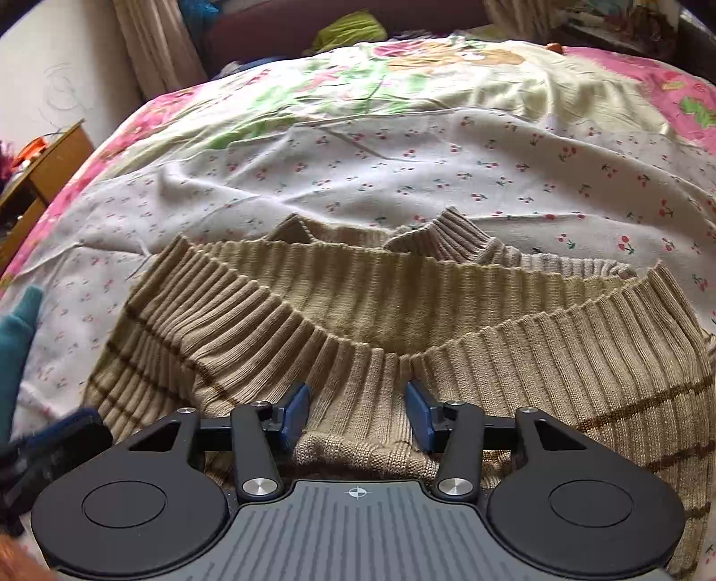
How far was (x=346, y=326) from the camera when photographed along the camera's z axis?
0.174 metres

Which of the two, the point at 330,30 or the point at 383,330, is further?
the point at 330,30

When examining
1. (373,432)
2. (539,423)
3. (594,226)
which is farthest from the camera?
(594,226)

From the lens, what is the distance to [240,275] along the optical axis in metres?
0.195

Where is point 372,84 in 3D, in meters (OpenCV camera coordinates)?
(0.020, -0.341, 0.422)

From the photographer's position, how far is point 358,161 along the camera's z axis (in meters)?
0.311

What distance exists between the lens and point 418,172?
26.7 centimetres

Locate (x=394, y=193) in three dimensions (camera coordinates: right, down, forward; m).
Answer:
(0.027, -0.091, 0.251)

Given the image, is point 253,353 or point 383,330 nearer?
point 253,353

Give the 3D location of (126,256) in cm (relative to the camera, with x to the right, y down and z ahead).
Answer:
(-25.5, -5.9, 30.0)

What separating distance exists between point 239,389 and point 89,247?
36.5cm

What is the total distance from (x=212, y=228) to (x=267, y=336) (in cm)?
17.1

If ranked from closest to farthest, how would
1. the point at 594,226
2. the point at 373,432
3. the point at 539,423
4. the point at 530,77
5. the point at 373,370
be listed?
the point at 539,423 < the point at 373,432 < the point at 373,370 < the point at 594,226 < the point at 530,77

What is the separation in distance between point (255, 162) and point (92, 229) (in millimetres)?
246

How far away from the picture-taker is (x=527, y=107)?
30.3 centimetres

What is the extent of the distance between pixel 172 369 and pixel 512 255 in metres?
0.208

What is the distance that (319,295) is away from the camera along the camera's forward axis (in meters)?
0.189

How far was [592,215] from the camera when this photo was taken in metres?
0.200

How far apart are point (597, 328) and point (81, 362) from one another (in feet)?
1.246

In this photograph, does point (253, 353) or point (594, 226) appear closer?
point (253, 353)

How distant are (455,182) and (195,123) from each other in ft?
1.771

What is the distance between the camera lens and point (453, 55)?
50.7 centimetres

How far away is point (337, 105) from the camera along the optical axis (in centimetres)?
37.7
